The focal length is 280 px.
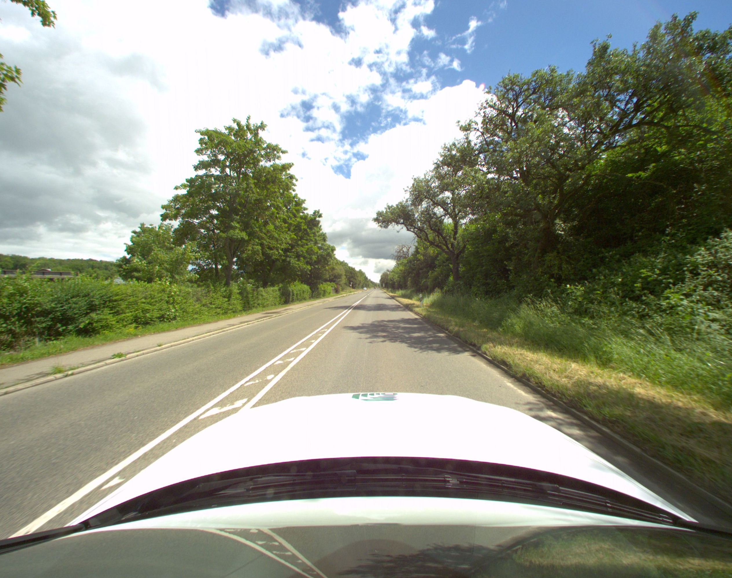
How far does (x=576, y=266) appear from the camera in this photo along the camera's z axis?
32.7ft

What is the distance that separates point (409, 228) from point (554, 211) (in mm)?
14537

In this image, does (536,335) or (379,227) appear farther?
(379,227)

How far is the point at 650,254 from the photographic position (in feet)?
23.6

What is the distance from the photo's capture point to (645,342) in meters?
5.47

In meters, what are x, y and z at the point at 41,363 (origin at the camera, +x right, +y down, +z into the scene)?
(-7.77, 1.76, 6.88)

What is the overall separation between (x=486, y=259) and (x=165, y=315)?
1636 cm

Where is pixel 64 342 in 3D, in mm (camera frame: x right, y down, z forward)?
(-9303, 1631, 8869)

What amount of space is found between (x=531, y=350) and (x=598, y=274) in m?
5.64

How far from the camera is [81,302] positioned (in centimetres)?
972

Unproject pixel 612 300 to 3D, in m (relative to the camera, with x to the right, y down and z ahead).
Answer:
(6.76, 0.32, 7.56)

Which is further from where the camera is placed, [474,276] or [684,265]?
[474,276]

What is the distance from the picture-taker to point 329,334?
9.45 meters

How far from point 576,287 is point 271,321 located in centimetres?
1368

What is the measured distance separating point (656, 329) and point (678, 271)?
7.79 ft

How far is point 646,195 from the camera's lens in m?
9.68

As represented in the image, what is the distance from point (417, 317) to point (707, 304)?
9612 millimetres

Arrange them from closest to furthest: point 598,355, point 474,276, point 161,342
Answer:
point 598,355 < point 161,342 < point 474,276

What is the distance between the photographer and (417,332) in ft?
31.2

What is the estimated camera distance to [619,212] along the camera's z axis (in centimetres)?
1080

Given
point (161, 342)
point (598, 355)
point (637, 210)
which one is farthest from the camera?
point (637, 210)

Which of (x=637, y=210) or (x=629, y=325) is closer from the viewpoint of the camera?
(x=629, y=325)

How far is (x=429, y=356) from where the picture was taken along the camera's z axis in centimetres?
621
